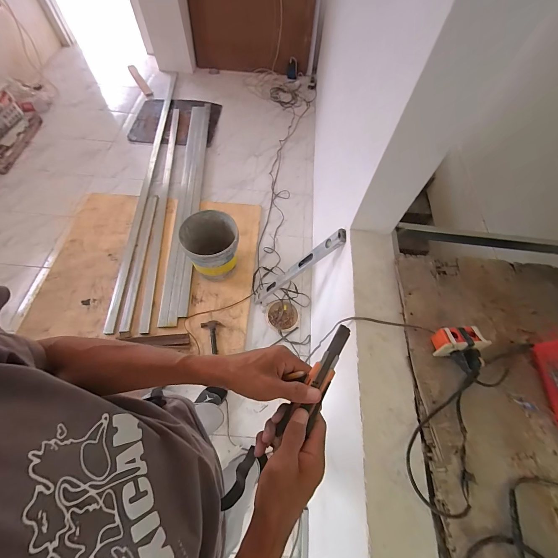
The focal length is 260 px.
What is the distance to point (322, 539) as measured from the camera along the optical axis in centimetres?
95.2

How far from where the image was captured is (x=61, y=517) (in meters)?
0.210

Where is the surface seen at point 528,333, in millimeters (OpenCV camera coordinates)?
(681, 149, 711)

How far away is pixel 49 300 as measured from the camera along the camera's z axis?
4.643 feet

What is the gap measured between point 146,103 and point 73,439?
8.861 feet

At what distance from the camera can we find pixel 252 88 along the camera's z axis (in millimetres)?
2378

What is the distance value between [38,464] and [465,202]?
9.367 feet

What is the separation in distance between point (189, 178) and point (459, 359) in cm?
191.8

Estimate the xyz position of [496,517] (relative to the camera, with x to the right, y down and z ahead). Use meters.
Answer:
(0.447, 0.489, 0.533)

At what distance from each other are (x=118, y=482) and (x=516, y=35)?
84.6 cm

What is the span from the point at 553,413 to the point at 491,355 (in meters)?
0.166

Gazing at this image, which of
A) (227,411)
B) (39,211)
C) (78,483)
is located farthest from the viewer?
(39,211)

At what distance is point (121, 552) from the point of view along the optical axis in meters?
0.237

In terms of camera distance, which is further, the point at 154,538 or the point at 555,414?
the point at 555,414

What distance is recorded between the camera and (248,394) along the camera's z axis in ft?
1.050

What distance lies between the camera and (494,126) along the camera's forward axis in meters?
1.828

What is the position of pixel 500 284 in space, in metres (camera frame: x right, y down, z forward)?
(0.662, 0.016, 0.775)

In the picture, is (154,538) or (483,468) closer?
(154,538)

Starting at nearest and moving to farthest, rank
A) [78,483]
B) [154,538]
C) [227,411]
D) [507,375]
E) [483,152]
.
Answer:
[78,483] < [154,538] < [507,375] < [227,411] < [483,152]

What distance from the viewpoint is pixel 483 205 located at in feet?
7.103

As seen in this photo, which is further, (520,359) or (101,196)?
(101,196)

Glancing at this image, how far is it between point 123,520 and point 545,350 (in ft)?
2.990

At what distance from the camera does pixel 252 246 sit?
5.495 ft
